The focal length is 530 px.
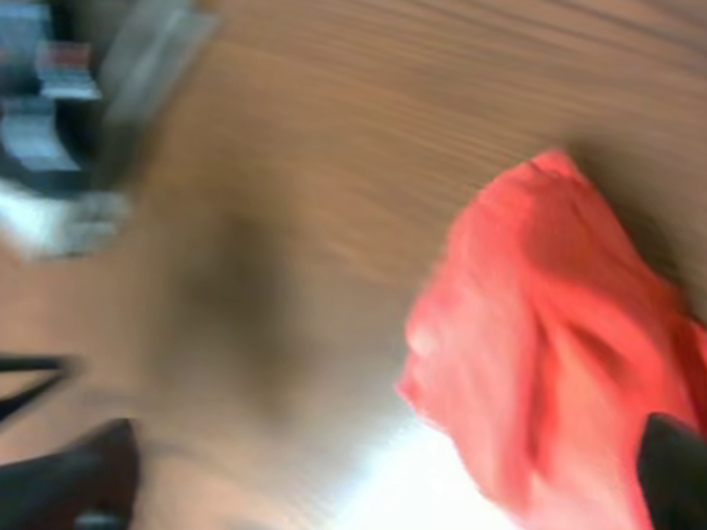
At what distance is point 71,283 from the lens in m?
0.548

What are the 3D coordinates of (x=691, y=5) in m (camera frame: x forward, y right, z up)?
(0.290, 0.193, 0.148)

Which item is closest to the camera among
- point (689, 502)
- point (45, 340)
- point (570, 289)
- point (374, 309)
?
point (689, 502)

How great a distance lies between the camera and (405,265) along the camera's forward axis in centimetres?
36.2

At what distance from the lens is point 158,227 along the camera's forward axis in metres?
0.492

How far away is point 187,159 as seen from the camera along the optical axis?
484 mm

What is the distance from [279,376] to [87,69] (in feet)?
1.076

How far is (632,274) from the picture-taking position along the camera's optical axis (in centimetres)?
27.5

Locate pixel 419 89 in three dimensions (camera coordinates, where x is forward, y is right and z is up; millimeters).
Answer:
(373, 47, 124)

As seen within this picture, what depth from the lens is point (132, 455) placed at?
96 millimetres

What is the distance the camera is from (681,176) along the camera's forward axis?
0.283 m

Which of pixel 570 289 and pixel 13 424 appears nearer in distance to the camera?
pixel 570 289

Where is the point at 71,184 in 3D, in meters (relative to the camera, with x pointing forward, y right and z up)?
(0.497, -0.255, 0.073)

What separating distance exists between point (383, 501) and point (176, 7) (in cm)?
45.2

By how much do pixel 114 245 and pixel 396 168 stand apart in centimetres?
30.1

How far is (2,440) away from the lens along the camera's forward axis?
1.883 feet

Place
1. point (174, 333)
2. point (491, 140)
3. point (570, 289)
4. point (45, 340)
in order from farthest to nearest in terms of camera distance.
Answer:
point (45, 340) > point (174, 333) > point (491, 140) > point (570, 289)

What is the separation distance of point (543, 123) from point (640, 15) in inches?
3.22

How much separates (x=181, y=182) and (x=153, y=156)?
50 millimetres

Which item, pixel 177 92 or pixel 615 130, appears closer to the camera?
pixel 615 130

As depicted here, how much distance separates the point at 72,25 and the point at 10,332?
32.6cm

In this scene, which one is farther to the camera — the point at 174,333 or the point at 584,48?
the point at 174,333

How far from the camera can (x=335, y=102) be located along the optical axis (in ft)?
1.341
